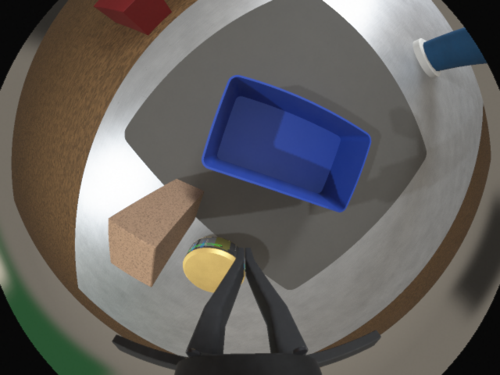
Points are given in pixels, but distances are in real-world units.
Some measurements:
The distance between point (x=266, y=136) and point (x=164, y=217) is 0.13 meters.
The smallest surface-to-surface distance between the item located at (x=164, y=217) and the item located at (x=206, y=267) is 0.03 meters.
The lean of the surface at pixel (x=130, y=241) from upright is 90 deg.
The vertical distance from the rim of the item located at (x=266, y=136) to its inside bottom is 0.06 meters.
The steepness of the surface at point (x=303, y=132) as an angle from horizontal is 0 deg.
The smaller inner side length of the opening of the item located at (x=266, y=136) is 0.08 meters.
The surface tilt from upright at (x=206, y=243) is 0 deg.
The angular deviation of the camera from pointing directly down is 15 deg.
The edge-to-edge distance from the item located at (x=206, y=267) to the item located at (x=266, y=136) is 0.10 meters.
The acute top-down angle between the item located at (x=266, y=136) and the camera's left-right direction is 19 deg.
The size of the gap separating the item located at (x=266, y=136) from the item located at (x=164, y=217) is 0.04 meters.
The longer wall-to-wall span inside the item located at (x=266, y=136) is 0.14 meters.
